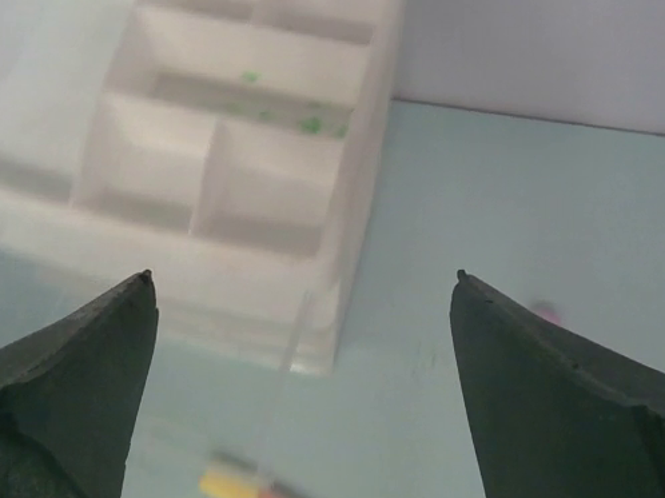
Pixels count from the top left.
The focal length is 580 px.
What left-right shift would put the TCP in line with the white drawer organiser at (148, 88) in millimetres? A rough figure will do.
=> Left by 85 millimetres.
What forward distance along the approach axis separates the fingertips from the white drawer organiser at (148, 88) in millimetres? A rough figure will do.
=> Approx. 172 millimetres.
